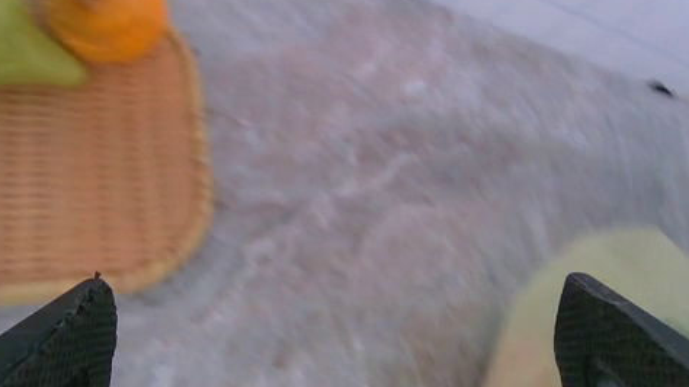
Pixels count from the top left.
Say right or left: where are the gripper jaws relative to the woven tray seen at x=5, y=194 in the photo? -> right
Does forward motion of 13 cm put the gripper's fingertips on the far side of the point level with the woven tray seen at x=5, y=194? -> no
